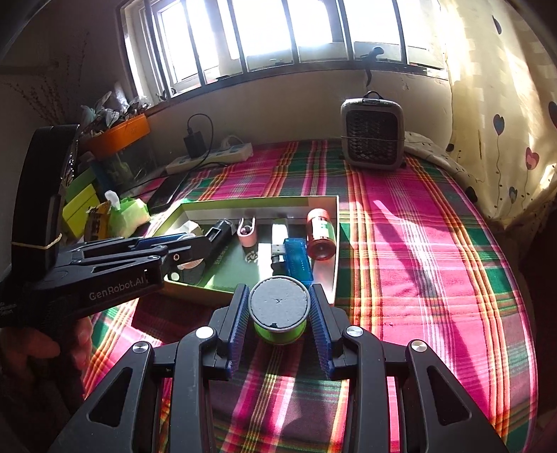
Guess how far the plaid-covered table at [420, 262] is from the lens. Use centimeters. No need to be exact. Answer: 20 centimeters
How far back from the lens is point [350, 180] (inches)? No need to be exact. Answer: 14 inches
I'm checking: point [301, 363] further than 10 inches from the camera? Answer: no
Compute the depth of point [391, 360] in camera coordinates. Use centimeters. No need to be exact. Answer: 6 centimeters
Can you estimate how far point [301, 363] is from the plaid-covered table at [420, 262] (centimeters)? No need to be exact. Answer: 16 centimeters
